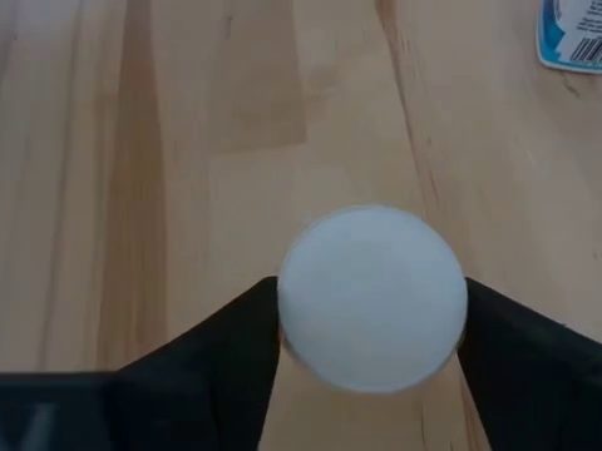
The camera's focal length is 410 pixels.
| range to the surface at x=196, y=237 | 0.178 m |
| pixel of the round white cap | x=371, y=298 |
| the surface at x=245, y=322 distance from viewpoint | 0.078 m |
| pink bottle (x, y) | Not found |
